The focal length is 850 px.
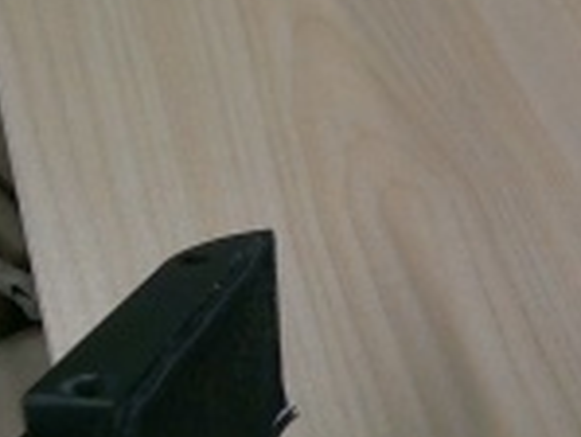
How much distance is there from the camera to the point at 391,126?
18.4 cm

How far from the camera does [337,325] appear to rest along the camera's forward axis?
164 mm

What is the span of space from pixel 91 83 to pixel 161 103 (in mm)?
18

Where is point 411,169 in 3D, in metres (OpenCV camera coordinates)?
(0.026, -0.010, 0.178)

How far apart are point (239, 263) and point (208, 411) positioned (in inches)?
0.65

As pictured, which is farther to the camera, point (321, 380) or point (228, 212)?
point (228, 212)

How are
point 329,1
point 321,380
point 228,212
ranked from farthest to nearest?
point 329,1 > point 228,212 > point 321,380

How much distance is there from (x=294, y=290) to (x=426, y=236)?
0.092 feet

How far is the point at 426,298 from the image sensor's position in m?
0.16

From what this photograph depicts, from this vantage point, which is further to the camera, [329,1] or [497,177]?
[329,1]

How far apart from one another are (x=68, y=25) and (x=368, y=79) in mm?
74

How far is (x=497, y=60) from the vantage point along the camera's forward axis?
188 mm

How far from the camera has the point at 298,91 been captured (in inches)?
7.64

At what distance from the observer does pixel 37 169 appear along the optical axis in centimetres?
19.8

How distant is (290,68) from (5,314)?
0.540 ft

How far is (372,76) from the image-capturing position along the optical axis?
0.19m

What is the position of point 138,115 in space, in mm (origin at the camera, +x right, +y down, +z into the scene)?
(-32, -23, 200)

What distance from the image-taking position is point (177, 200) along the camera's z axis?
186 millimetres

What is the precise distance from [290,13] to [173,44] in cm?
2.8

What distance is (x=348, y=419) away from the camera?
155 millimetres

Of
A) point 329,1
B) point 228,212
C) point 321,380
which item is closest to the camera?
point 321,380

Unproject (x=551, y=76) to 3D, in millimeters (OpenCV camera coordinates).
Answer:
(58, -32, 182)
